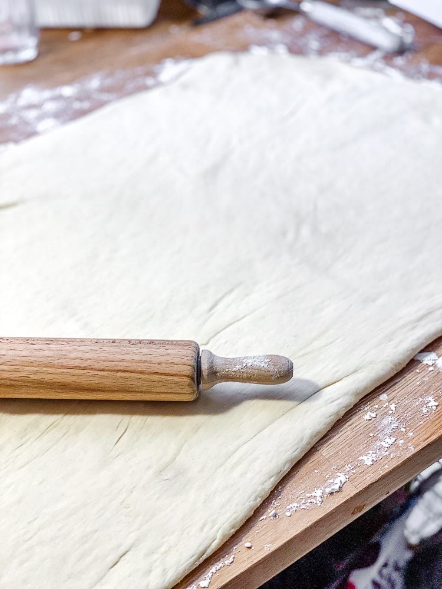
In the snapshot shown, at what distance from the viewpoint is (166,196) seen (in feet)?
3.81

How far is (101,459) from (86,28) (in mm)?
1561

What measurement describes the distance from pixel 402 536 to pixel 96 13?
5.58ft

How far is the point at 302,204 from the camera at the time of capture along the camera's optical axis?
1132 mm

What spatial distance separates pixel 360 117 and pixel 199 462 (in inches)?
36.5

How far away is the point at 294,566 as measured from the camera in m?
0.89

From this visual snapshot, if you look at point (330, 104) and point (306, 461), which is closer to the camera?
point (306, 461)

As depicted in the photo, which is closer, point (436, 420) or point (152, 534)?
point (152, 534)

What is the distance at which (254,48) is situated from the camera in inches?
67.7

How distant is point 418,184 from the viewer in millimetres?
1154

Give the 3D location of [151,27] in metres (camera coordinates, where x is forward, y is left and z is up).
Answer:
(1.84, 0.22, 0.85)

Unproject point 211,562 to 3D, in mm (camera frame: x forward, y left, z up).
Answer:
(675, 11, -314)

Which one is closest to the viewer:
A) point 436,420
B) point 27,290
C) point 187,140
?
point 436,420

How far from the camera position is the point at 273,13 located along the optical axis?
1.87 meters

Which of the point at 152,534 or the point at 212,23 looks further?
the point at 212,23

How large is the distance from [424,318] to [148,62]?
114 cm

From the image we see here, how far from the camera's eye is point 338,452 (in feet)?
2.53

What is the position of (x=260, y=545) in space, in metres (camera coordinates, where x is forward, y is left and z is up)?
(0.68, -0.05, -0.30)

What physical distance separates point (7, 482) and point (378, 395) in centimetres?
52

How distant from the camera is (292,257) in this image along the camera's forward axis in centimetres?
103

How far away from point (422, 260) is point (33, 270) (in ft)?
2.23

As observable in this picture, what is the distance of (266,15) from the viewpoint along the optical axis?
187 centimetres

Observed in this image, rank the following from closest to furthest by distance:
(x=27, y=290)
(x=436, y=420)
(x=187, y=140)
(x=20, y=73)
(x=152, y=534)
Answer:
(x=152, y=534), (x=436, y=420), (x=27, y=290), (x=187, y=140), (x=20, y=73)
